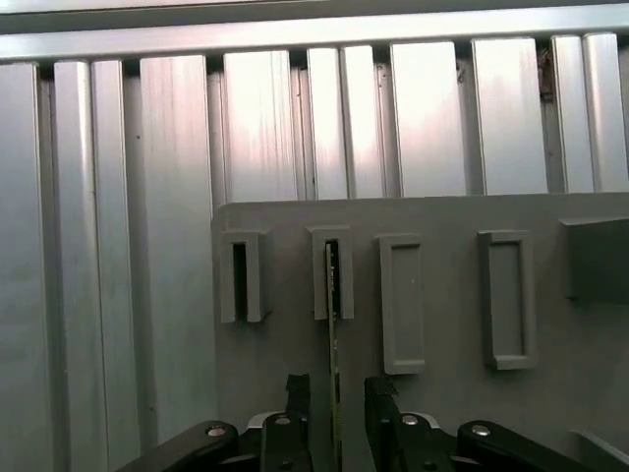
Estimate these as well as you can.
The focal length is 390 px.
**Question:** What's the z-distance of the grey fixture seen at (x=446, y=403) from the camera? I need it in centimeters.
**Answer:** 17.2 centimeters

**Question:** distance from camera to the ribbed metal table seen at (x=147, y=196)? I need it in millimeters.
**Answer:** 182 millimeters

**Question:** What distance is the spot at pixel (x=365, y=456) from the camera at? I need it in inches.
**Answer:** 6.7 inches

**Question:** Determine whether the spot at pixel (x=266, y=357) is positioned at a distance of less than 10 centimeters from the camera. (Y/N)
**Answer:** N

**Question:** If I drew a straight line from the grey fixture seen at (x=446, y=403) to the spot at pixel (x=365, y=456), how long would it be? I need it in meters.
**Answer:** 0.043 meters

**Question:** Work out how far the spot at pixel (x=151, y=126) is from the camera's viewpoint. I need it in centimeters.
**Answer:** 18.4 centimeters

